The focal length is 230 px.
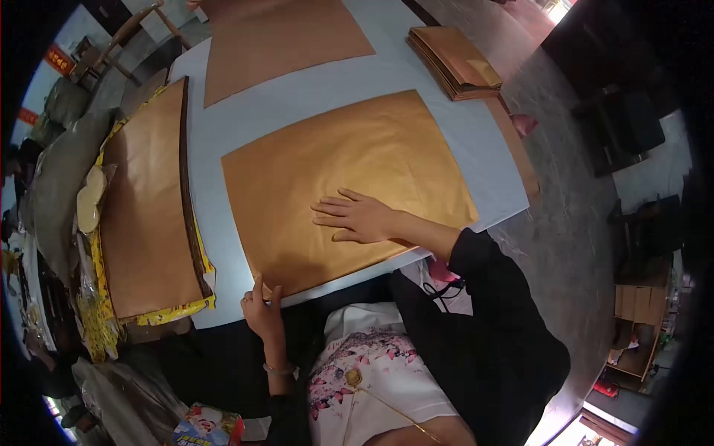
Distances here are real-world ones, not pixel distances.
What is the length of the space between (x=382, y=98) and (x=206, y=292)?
1.950 feet

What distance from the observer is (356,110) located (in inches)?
17.83

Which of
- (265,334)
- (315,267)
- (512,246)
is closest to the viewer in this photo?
(265,334)

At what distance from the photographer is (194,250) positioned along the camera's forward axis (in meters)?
0.429

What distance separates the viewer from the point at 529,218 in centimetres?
100.6

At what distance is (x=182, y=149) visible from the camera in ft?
1.491

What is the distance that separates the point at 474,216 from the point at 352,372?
407mm

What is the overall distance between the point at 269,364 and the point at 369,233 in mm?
325

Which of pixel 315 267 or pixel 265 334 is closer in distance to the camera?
pixel 265 334

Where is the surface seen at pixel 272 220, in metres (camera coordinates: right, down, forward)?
(-0.158, -0.013, 0.448)

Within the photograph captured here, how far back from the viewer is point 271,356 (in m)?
0.372

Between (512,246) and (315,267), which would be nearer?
(315,267)

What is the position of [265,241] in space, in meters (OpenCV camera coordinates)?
(-0.174, 0.029, 0.446)

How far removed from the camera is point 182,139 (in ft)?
1.507

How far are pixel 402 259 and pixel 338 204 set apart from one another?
0.573 feet

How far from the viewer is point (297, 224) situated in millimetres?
452

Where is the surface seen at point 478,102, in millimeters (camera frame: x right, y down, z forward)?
(348, -339, 478)

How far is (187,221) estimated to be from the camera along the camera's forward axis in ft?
1.415

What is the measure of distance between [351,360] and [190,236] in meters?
0.428

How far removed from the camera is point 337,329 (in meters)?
0.468

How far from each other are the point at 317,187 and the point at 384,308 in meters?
0.298

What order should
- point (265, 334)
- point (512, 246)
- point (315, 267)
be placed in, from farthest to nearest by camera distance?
point (512, 246) → point (315, 267) → point (265, 334)
